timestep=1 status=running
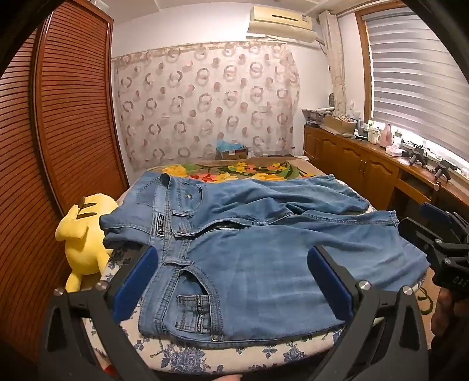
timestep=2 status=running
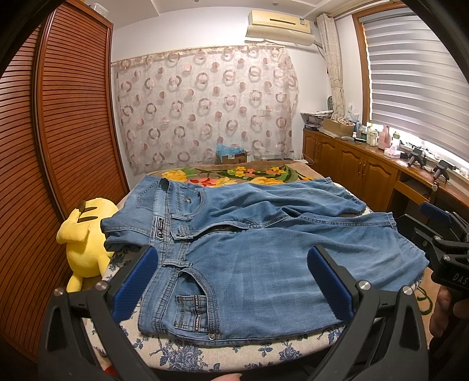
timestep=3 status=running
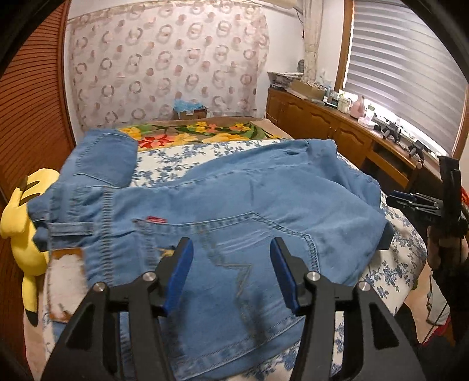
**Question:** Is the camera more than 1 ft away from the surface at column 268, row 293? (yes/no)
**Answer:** no

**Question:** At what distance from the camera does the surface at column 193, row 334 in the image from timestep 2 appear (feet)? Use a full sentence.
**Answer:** Measured from the camera, the surface at column 193, row 334 in the image from timestep 2 is 0.6 ft away.

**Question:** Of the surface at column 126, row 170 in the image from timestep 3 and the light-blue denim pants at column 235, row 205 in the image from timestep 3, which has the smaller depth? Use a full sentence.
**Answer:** Checking the surface at column 126, row 170 in the image from timestep 3 against the light-blue denim pants at column 235, row 205 in the image from timestep 3, the one with less depth is the light-blue denim pants at column 235, row 205 in the image from timestep 3.

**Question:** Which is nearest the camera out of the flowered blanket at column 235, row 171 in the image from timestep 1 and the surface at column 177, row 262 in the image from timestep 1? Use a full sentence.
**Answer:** Measured from the camera, the closer of the flowered blanket at column 235, row 171 in the image from timestep 1 and the surface at column 177, row 262 in the image from timestep 1 is the surface at column 177, row 262 in the image from timestep 1.

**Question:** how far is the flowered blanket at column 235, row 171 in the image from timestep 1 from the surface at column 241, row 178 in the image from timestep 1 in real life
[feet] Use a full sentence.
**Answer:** The surface at column 241, row 178 in the image from timestep 1 and the flowered blanket at column 235, row 171 in the image from timestep 1 sit about 0.4 ft from each other.

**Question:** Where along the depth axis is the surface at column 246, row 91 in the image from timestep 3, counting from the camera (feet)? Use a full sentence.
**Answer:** Along the camera's viewing axis, the surface at column 246, row 91 in the image from timestep 3 is 6.4 ft out.

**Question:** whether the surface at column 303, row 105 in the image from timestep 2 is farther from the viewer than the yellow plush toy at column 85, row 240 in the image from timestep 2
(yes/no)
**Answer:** yes

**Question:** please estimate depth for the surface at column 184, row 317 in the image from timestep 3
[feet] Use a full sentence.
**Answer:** Looking through the camera, the surface at column 184, row 317 in the image from timestep 3 is about 0.4 ft away.

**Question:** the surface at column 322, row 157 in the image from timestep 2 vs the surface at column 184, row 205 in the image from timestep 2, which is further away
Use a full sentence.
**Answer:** Of the pair the surface at column 322, row 157 in the image from timestep 2 and the surface at column 184, row 205 in the image from timestep 2, the one farther out is the surface at column 322, row 157 in the image from timestep 2.

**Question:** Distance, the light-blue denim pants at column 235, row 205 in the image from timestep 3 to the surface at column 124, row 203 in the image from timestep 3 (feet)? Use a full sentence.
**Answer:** A string stretched from the light-blue denim pants at column 235, row 205 in the image from timestep 3 to the surface at column 124, row 203 in the image from timestep 3 would measure 0.4 ft.

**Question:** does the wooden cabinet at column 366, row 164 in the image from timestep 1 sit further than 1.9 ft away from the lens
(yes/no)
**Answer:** yes

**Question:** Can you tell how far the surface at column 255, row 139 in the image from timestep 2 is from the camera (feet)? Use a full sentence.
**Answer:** From where the picture was taken, the surface at column 255, row 139 in the image from timestep 2 is about 7.3 ft away.

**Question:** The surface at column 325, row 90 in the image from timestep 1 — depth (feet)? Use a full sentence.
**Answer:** The surface at column 325, row 90 in the image from timestep 1 lies at roughly 6.6 ft from the camera.

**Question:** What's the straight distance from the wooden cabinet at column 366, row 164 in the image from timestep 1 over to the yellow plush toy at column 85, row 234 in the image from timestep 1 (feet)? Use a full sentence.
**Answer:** The distance separating the wooden cabinet at column 366, row 164 in the image from timestep 1 and the yellow plush toy at column 85, row 234 in the image from timestep 1 is roughly 6.2 ft.

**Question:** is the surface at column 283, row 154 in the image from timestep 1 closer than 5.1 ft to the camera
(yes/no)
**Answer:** no

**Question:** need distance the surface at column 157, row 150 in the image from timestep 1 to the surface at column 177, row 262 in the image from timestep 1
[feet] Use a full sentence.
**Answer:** Measured in 3D, the distance from the surface at column 157, row 150 in the image from timestep 1 to the surface at column 177, row 262 in the image from timestep 1 is 6.9 ft.

